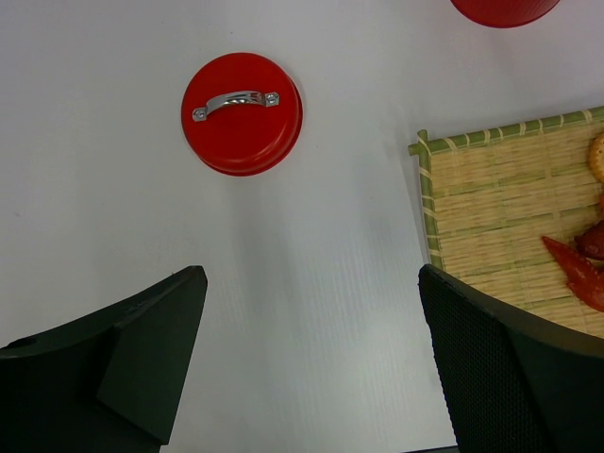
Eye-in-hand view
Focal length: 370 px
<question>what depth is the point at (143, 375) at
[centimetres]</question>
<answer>9.6 centimetres.</answer>
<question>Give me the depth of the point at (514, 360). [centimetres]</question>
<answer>7.9 centimetres.</answer>
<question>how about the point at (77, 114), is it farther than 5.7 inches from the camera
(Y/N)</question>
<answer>Y.</answer>
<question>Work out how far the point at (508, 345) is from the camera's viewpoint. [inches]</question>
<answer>3.2 inches.</answer>
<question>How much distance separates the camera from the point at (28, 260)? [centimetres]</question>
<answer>36.1 centimetres.</answer>
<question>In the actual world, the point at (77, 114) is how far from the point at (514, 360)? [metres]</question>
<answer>0.418 metres.</answer>
